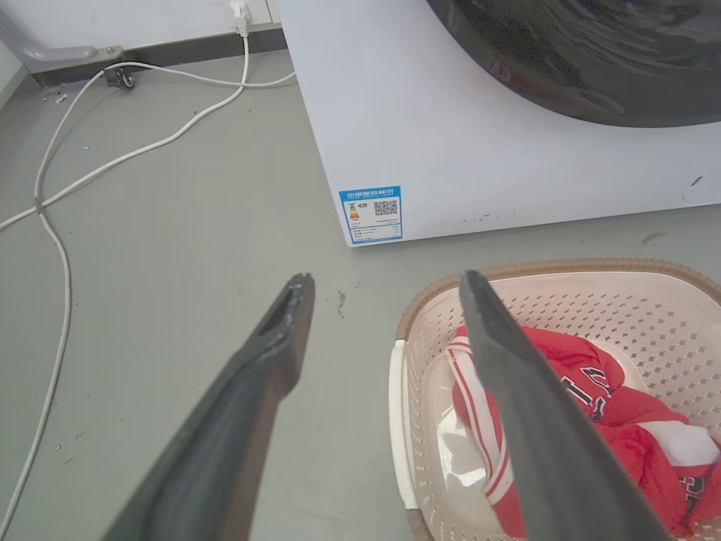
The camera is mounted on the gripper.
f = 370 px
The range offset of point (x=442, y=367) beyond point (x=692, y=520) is 14.7 cm.
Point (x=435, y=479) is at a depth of 36.9 cm.
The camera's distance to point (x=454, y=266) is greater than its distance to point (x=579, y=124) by 18.4 cm.
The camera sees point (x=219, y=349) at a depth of 51.6 cm.
